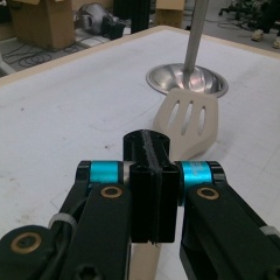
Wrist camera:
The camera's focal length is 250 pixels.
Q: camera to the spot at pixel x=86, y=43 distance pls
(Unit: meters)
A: 2.33
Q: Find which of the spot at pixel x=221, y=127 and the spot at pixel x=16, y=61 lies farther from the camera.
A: spot at pixel x=16, y=61
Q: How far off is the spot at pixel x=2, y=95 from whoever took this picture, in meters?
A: 0.39
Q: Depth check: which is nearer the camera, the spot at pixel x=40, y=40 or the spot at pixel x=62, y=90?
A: spot at pixel x=62, y=90
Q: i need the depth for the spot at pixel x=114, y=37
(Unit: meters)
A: 2.46
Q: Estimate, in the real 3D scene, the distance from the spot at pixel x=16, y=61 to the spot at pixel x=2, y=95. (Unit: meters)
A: 1.92
